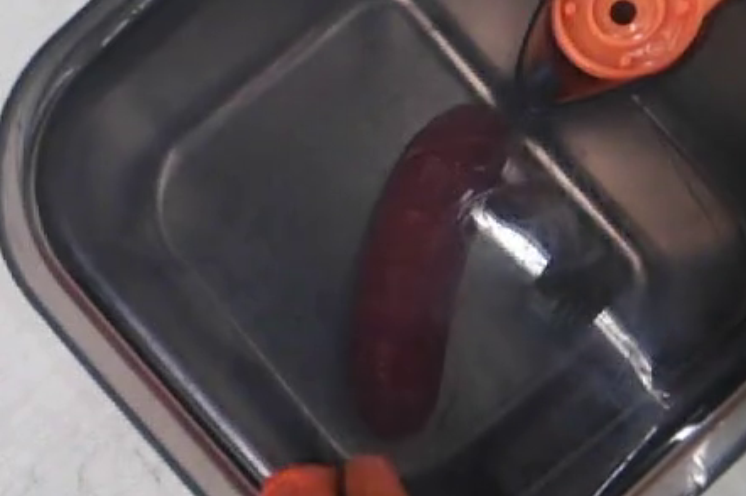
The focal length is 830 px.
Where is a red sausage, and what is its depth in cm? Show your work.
Position in the image: (421, 231)
Endpoints: (371, 428), (461, 106)
Size in pixels = √((461 - 371)² + (428 - 106)²) = 334 px
Physical size ≈ 9.1 cm
Depth = focal length × physical size / size in pixels = 830 × 9.1 / 334 = 22.6 cm
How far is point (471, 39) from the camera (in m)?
0.232
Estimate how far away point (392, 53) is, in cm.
23.6
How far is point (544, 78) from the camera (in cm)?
19.3
